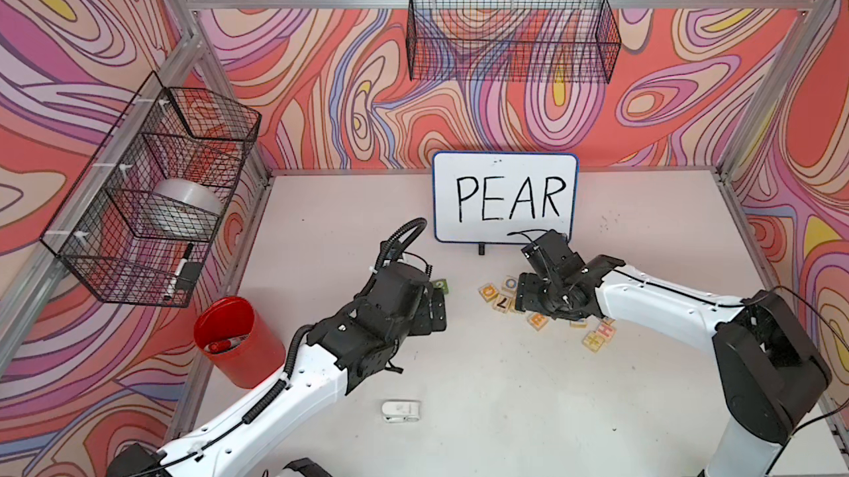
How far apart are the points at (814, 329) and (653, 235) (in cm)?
35.2
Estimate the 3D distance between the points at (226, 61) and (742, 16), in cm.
106.1
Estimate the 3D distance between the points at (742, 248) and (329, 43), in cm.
100.0
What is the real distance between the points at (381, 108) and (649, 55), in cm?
60.5
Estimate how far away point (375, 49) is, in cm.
101.7
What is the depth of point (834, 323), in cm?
90.1
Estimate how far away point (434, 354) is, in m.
0.925
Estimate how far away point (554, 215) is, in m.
1.032
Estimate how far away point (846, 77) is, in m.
0.857
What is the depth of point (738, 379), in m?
0.483
